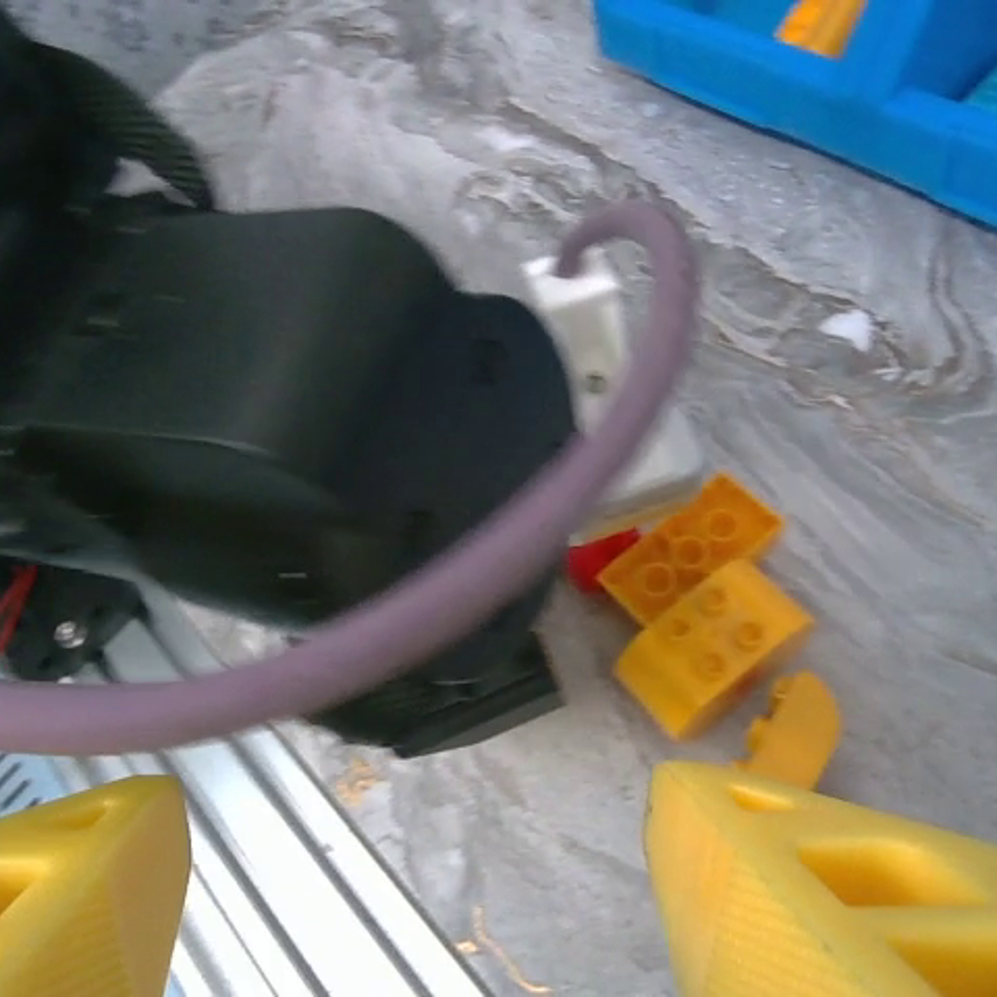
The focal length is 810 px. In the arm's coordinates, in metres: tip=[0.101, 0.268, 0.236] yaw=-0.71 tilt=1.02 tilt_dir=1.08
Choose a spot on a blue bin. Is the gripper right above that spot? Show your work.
Blue bin: pixel (885, 109)
Where the gripper would land: (638, 920)
Gap right in the image ≈ 0.150 m
Gap up in the image ≈ 0.278 m
Image right, in the arm's axes = (cos(yaw), sin(yaw)) = (cos(-0.71), sin(-0.71)) = (0.758, -0.652)
Image up, in the arm's axes = (-sin(yaw), cos(yaw)) = (0.652, 0.758)
Move = gap right · image right + gap up · image up = 0.150 · (0.758, -0.652) + 0.278 · (0.652, 0.758) = (0.295, 0.113) m
Target = tip + move = (0.101, 0.268) + (0.295, 0.113) = (0.396, 0.381) m
Distance to move = √(0.295² + 0.113²) = 0.316 m
Lined up (within 0.02 m)? 0.316 ≥ 0.02, so no
